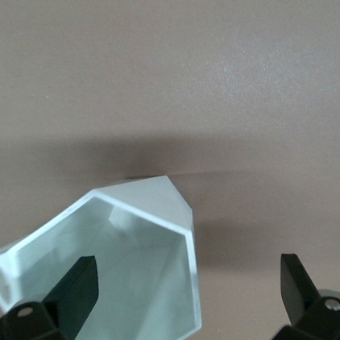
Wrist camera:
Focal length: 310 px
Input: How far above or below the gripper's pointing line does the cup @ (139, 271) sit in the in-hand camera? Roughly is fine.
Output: Down by 3 centimetres
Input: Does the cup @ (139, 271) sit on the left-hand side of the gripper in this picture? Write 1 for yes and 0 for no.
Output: 1
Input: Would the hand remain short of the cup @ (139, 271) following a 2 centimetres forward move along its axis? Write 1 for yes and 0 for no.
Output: 1
